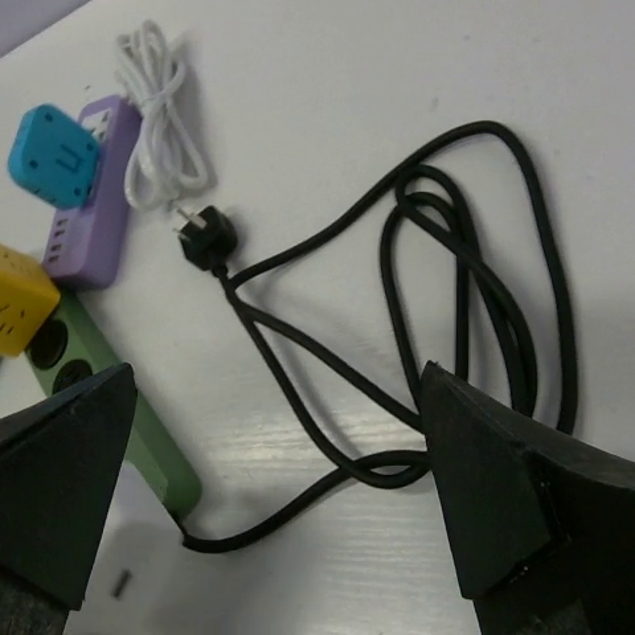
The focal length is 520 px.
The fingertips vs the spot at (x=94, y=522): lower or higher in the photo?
In the photo, the fingertips appear higher than the spot at (x=94, y=522).
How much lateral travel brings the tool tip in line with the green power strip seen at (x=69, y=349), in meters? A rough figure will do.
0.15 m to the left or so.
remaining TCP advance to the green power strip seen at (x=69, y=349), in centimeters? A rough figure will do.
12 cm or so.
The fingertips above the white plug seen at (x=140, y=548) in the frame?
Yep.
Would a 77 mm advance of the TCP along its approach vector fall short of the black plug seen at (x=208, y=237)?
yep
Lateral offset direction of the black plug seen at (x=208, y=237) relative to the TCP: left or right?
Should be left.
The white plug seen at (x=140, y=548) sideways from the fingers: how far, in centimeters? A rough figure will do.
Approximately 6 cm to the left.
